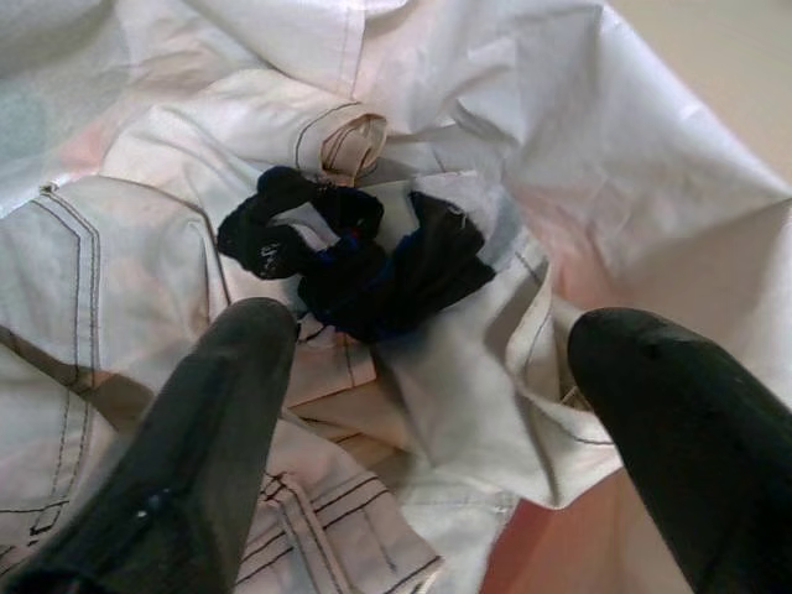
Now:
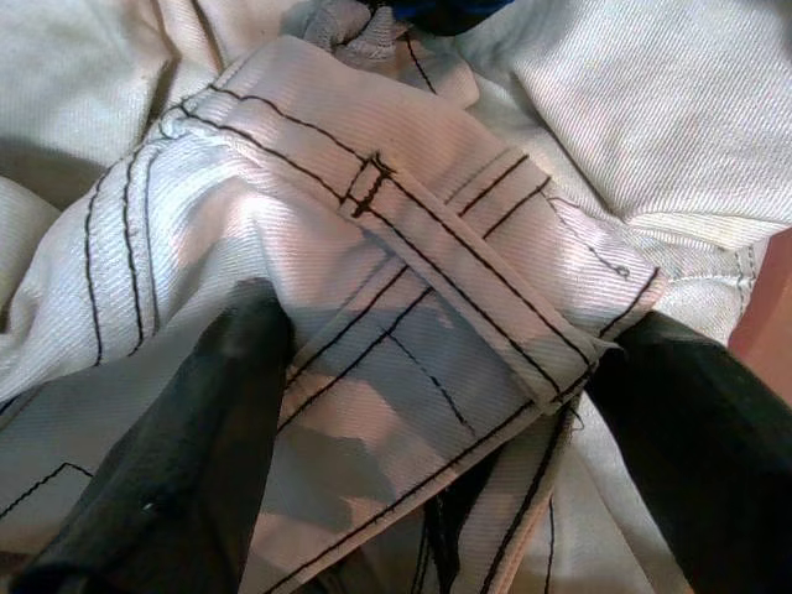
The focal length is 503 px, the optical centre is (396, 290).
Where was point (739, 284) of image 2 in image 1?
[500, 511]
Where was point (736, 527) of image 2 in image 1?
on the gripper
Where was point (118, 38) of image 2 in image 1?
[184, 323]
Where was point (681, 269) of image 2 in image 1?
[463, 500]
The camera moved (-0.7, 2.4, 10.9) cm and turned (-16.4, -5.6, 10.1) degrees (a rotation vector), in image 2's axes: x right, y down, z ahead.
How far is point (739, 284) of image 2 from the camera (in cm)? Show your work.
In image 1: (500, 511)
Lens distortion: small
Corrected for the turn = (500, 511) rotated by (16.4, 5.6, -10.1) degrees = (566, 335)
Disparity in x = 566 - 739 = -173 px
Pixels from centre = 566 - 396 = 170 px
Depth = (focal length · move right - pixels from centre · move ahead) / disparity = (503 · (-0.7) - 170 · 10.9) / (-173) = (-352.1 - 1853) / (-173) = -2205.1 / (-173) = 12.7 cm
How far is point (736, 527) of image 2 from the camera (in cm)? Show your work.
In image 1: it moves with the camera, so can't triangulate
Estimated depth ≈ 6.2 cm
